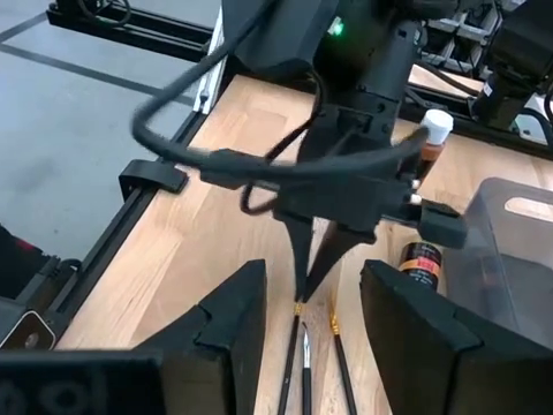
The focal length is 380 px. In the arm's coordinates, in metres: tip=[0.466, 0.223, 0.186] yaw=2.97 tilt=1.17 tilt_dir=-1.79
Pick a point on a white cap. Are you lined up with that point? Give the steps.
White cap: pixel (437, 120)
Where the gripper would land, going straight down: below the image
Offset right in the image ≈ 0.143 m
Offset up in the image ≈ 0.234 m
Image right, in the arm's axes = (cos(yaw), sin(yaw)) = (cos(2.97), sin(2.97)) = (-0.985, 0.171)
Image up, in the arm's axes = (-sin(yaw), cos(yaw)) = (-0.171, -0.985)
Move = offset right · image right + offset up · image up = 0.143 · (-0.985, 0.171) + 0.234 · (-0.171, -0.985) = (-0.181, -0.206) m
New position = tip + move = (0.466, 0.223) + (-0.181, -0.206) = (0.285, 0.017) m
Distance to move = √((-0.181)² + (-0.206)²) = 0.274 m
Lined up (within 0.02 m)? 0.274 ≥ 0.02, so no
